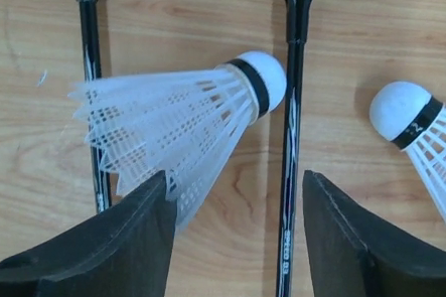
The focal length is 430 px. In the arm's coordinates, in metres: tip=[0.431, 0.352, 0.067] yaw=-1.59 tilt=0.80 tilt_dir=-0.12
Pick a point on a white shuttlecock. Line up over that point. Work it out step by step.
White shuttlecock: pixel (180, 116)
Where the gripper would land: (221, 177)
Error right in the image ~ -0.014 m
Error up in the image ~ 0.023 m
Image right, in the arm's axes = (cos(yaw), sin(yaw)) = (cos(-1.59), sin(-1.59)) = (-0.019, -1.000)
Image up, in the arm's axes = (-sin(yaw), cos(yaw)) = (1.000, -0.019)
Move = error right * image right + error up * image up = -0.014 * (-0.019, -1.000) + 0.023 * (1.000, -0.019) = (0.023, 0.014) m
New position = tip + move = (0.431, 0.352) + (0.023, 0.014) = (0.454, 0.366) m
Length of the move = sqrt(0.023**2 + 0.014**2) = 0.027 m
Already lined up (within 0.02 m)? 0.027 >= 0.02, so no
